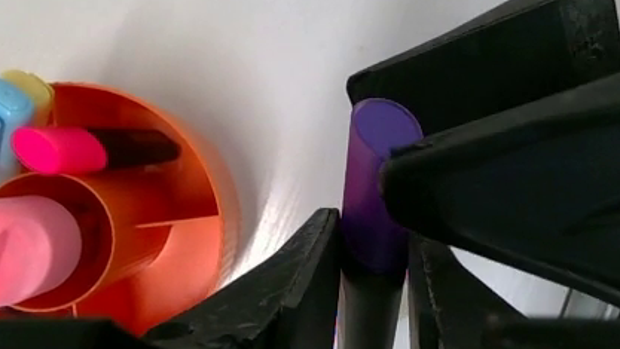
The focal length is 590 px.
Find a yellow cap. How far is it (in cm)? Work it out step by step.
Location: (34, 88)
Endpoints: (18, 70), (50, 115)
Size in the image = sqrt((50 - 18)^2 + (115 - 70)^2) = 55 px
Actual size ≈ 2.4 cm
Distance = focal length * actual size / size in the image = 590 * 2.4 / 55 = 25.7 cm
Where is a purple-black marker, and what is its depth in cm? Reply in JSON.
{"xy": [385, 126], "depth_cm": 11.7}
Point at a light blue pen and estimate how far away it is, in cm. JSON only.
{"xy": [2, 107], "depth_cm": 24.0}
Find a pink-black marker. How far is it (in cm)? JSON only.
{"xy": [55, 149], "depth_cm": 24.4}
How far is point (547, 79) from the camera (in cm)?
16.2
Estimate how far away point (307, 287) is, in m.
0.10
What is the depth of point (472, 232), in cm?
10.2
